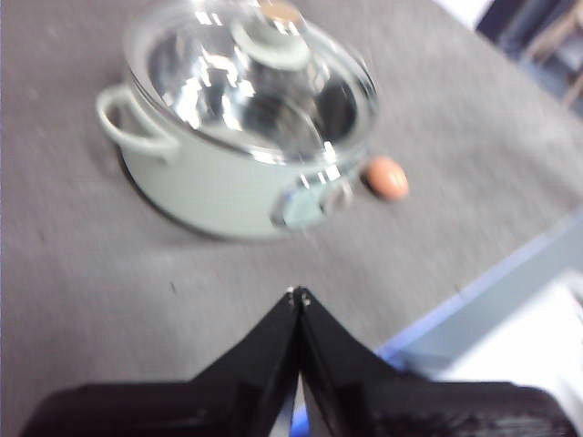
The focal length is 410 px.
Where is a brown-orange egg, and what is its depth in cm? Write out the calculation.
Location: (385, 175)
Edge pixels: (370, 161), (405, 196)
Size in the image = sqrt((405 - 370)**2 + (196 - 161)**2) = 49 px
True size ~ 6.5 cm
Depth = focal length * true size / size in the image = 410 * 6.5 / 49 = 54.4 cm
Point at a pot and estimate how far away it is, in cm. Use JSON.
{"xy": [248, 111], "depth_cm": 50.3}
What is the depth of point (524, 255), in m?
0.564
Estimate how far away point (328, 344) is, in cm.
9.3
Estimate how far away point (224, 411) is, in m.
0.053
